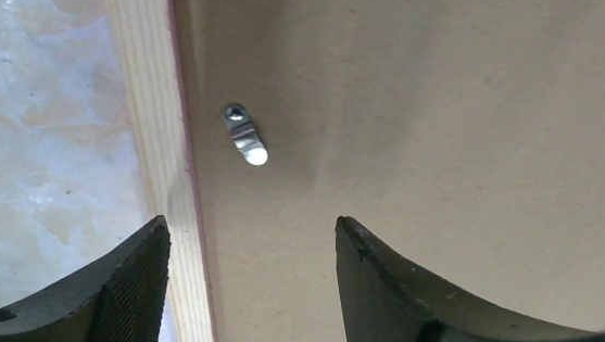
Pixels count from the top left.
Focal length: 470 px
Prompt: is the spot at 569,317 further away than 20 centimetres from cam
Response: yes

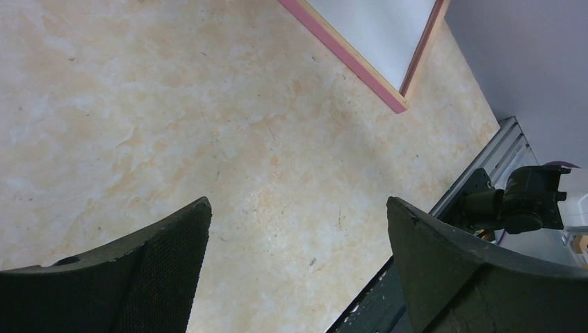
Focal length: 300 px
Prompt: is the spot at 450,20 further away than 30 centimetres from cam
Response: yes

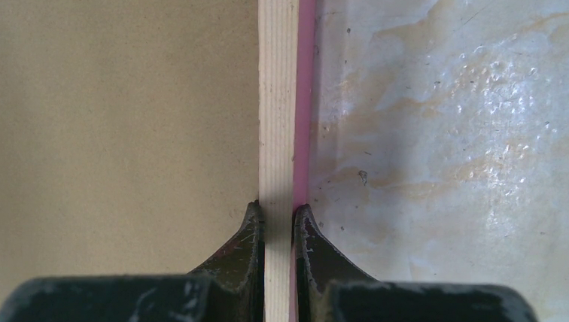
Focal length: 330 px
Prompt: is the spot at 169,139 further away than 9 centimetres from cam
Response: yes

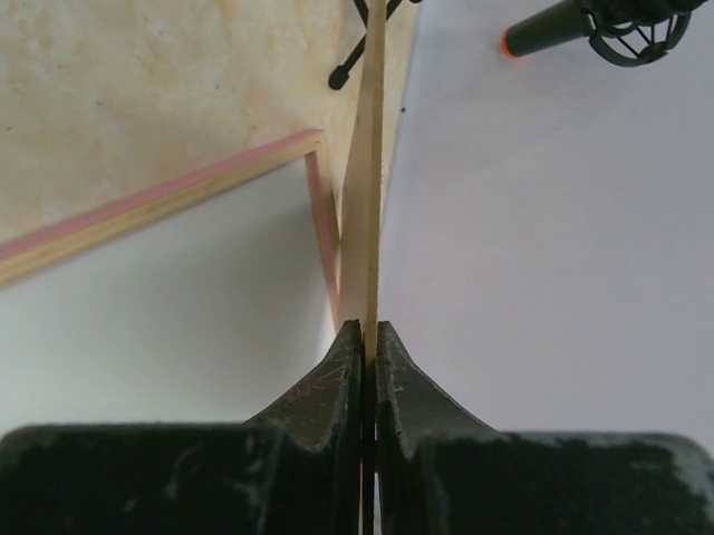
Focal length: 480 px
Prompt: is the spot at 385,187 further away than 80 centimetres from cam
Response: no

